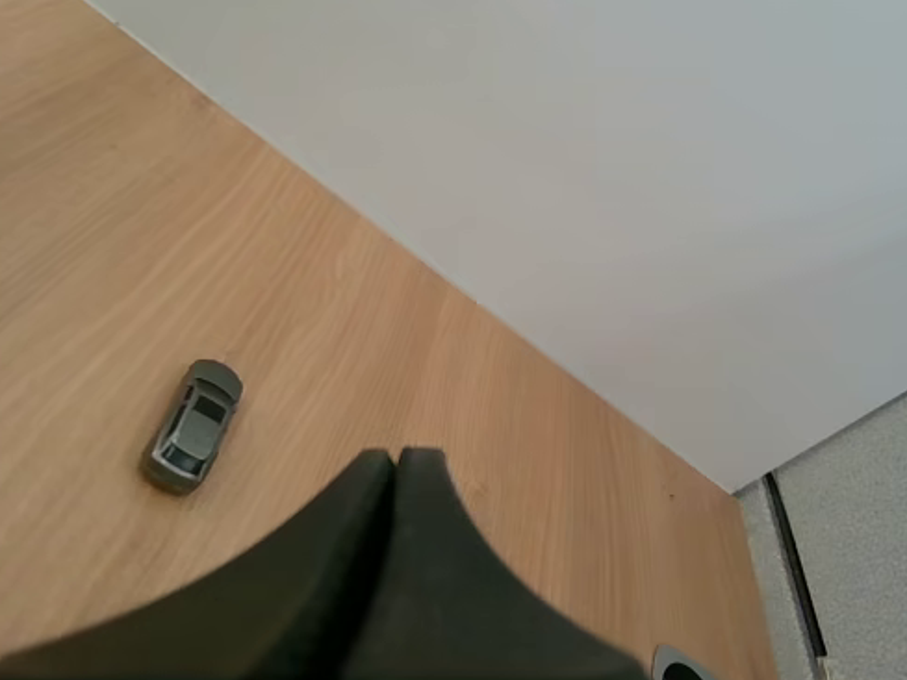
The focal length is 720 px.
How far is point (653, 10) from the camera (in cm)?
42.0
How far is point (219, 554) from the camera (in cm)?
29.5
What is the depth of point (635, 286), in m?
0.526
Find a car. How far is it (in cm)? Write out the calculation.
Position in the image: (182, 454)
Edges: (167, 413), (222, 440)
Apparent size = √((222 − 167)² + (440 − 413)²) = 61 px
Actual size ≈ 2.5 cm
Distance from the camera = focal length × actual size ÷ apparent size = 720 × 2.5 ÷ 61 = 29.5 cm
